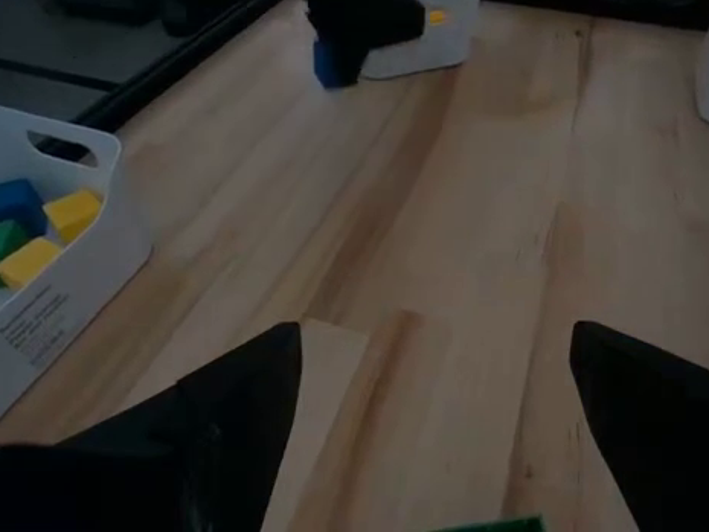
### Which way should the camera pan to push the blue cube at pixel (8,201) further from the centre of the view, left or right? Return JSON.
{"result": "right"}

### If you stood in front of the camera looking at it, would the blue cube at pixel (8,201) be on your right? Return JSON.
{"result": "yes"}

